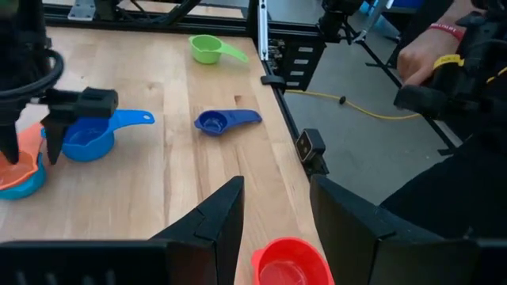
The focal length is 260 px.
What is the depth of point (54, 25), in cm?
58.5
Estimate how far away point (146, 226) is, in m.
0.337
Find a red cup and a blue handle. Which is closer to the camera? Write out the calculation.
Red cup: pixel (289, 264), depth ~ 33.0 cm
Blue handle: pixel (125, 118), depth ~ 39.0 cm
Comparison: 33.0 < 39.0
Closer to the camera: red cup
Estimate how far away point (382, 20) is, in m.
3.135
